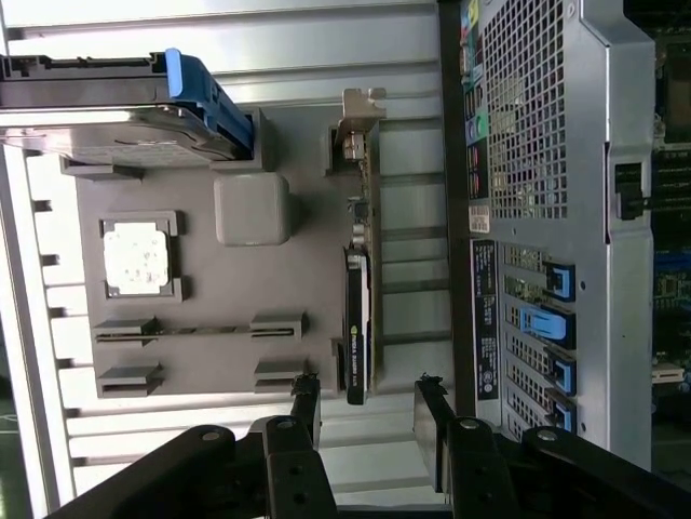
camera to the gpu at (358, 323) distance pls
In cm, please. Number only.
24.1
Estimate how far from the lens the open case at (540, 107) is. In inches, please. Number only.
7.5
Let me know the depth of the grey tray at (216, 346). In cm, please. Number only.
31.6
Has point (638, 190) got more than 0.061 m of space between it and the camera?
Yes.
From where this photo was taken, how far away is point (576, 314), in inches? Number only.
6.8
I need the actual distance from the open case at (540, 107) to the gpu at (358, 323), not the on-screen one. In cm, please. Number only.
14.1
